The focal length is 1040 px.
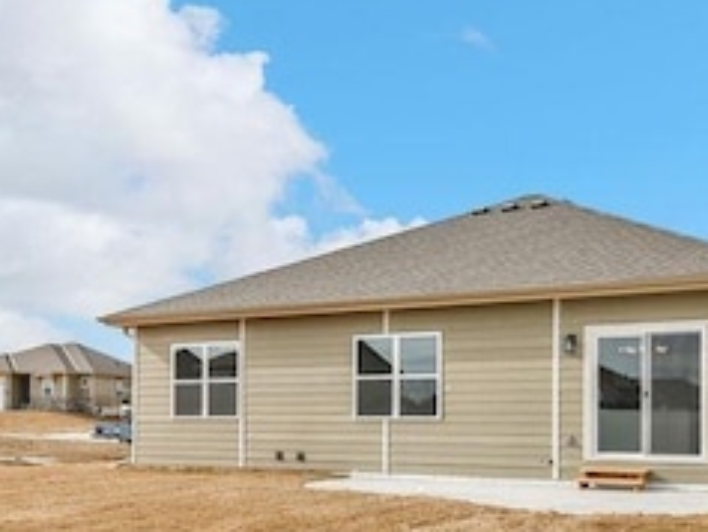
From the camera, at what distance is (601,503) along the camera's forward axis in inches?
481

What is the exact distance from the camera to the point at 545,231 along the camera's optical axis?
17.1 m

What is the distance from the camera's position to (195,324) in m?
18.5

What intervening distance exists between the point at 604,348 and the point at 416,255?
445cm

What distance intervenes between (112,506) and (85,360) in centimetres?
5548

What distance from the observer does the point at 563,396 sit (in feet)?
47.2

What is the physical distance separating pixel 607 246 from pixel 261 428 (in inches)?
258

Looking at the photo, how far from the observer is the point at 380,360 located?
16.2m

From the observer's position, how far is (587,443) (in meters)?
14.2

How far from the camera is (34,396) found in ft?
215

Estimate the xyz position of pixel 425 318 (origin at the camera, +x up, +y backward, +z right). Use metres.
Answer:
(-0.81, -15.70, 1.12)

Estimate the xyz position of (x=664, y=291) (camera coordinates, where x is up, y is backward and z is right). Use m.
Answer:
(-0.35, -13.44, 4.14)

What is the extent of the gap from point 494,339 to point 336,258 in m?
4.60

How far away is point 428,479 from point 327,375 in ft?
8.72

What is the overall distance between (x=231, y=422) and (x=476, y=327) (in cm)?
511

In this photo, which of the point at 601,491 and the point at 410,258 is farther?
the point at 410,258

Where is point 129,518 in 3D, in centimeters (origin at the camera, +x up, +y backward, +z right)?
(-258, -1078, -224)

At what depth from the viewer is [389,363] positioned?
16102 millimetres

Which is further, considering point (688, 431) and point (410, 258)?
point (410, 258)

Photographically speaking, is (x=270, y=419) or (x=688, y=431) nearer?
(x=688, y=431)

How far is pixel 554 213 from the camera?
713 inches
